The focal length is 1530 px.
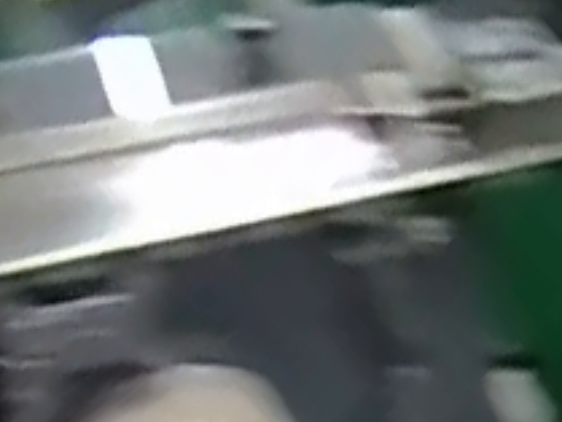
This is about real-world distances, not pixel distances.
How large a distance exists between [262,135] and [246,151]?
15 millimetres

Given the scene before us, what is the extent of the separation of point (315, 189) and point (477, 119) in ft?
0.309

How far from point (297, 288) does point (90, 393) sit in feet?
0.411

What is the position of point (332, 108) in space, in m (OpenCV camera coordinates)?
(0.029, -0.057, 0.862)

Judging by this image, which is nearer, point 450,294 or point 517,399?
point 450,294

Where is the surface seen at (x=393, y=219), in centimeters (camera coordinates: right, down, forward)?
(6.0, 0.4, 82.0)

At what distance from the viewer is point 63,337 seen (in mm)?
803

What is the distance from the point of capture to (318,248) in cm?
81.7

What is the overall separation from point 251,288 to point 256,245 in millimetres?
33

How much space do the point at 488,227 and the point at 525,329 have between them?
0.666ft

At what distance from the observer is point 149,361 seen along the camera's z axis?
0.839 metres

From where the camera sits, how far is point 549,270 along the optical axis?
1026mm

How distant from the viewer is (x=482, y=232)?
860 mm

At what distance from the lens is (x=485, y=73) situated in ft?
2.730

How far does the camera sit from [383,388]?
3.003 ft

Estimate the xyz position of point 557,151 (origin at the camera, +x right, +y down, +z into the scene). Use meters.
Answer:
(0.147, -0.032, 0.805)

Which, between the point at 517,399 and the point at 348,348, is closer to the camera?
the point at 348,348

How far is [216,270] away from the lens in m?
0.805

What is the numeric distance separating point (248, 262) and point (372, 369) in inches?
5.24

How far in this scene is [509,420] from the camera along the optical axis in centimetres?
99.7
